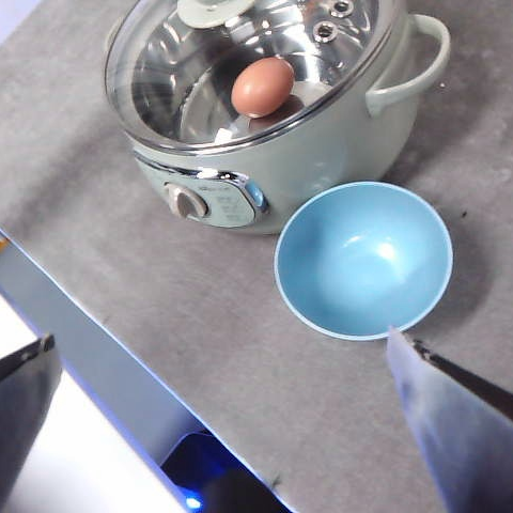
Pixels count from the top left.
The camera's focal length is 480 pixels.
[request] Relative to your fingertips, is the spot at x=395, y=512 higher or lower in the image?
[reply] Lower.
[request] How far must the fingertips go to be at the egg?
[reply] Roughly 31.9 centimetres.
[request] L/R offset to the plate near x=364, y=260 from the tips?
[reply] Right 11.0 centimetres.
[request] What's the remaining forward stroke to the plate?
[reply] Roughly 24.4 centimetres.
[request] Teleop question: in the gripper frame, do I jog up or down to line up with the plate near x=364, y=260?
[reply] Down.
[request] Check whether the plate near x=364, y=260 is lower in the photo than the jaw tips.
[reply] No.
